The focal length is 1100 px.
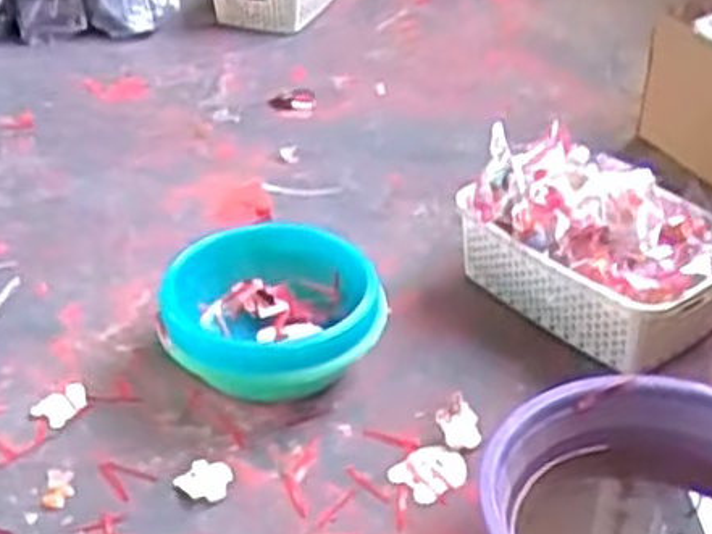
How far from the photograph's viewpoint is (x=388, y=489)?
3.483ft

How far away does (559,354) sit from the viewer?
3.944 ft

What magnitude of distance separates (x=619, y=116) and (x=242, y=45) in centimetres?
63.3

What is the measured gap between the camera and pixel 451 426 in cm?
110.0

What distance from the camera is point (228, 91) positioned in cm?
179.4

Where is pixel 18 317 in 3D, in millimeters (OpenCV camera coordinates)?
(-407, 60, 1305)

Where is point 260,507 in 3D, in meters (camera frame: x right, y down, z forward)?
(-0.092, 0.231, 1.050)

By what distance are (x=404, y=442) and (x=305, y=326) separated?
16.5cm

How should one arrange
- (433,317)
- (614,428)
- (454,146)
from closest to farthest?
(614,428)
(433,317)
(454,146)

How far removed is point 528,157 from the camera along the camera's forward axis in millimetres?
1250

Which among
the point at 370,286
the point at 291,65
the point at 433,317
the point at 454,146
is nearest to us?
the point at 370,286

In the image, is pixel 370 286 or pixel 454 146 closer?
pixel 370 286

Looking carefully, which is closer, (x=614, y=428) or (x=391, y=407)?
(x=614, y=428)

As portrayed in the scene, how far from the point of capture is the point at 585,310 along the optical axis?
3.872ft

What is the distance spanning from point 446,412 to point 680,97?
0.710 metres

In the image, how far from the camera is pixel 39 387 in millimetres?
1191

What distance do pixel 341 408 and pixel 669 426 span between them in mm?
327

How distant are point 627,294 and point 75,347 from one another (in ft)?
2.010

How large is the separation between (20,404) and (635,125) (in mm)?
953

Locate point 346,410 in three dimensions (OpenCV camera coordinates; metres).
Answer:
(-0.010, 0.150, 1.149)

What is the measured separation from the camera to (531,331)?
4.094ft

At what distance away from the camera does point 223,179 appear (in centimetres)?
150.4

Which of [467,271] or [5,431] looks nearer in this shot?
[5,431]
